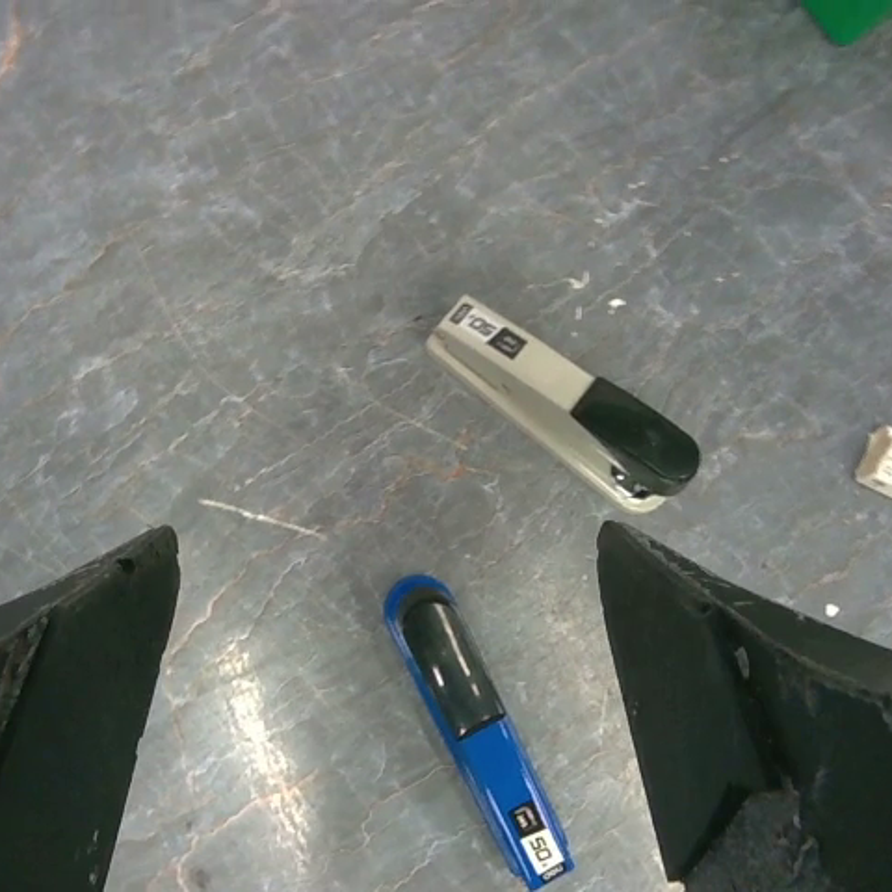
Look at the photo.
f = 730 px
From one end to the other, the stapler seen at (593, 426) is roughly 14.2 cm.
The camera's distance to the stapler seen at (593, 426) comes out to 34.6 cm.
